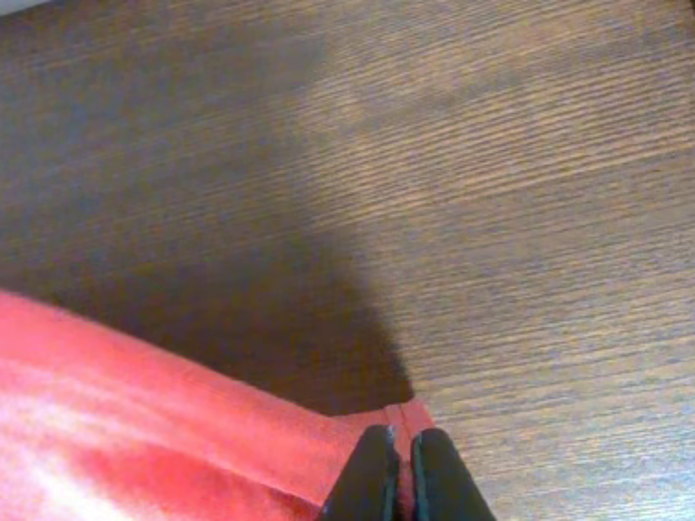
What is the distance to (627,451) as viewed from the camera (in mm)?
232

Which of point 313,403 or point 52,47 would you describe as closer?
point 313,403

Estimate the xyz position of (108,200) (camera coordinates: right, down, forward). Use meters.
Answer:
(-0.115, -0.029, 0.301)

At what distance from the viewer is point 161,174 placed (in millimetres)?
294

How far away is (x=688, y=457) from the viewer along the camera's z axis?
22.6cm

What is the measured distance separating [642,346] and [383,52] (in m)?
0.17

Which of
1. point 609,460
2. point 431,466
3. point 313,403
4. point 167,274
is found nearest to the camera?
point 431,466

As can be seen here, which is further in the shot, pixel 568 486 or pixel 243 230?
pixel 243 230

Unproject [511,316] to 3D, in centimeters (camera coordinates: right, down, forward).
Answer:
(6.9, 2.4, 24.7)

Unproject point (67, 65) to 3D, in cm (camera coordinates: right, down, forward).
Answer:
(-14.0, -9.9, 31.1)

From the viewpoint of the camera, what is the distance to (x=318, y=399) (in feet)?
0.88

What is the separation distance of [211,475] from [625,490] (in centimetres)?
16.5

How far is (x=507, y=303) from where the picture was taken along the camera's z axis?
0.812 feet

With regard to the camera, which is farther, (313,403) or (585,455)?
(313,403)

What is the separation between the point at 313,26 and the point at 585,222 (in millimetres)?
152

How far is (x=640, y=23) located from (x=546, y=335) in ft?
0.45

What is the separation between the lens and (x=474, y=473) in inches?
9.74

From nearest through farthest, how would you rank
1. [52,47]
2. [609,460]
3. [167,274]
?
[609,460] < [167,274] < [52,47]

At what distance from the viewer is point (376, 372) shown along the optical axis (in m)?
0.26

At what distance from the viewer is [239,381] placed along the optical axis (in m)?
0.28

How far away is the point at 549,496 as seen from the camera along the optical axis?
23.9 cm

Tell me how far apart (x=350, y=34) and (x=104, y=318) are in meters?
0.18
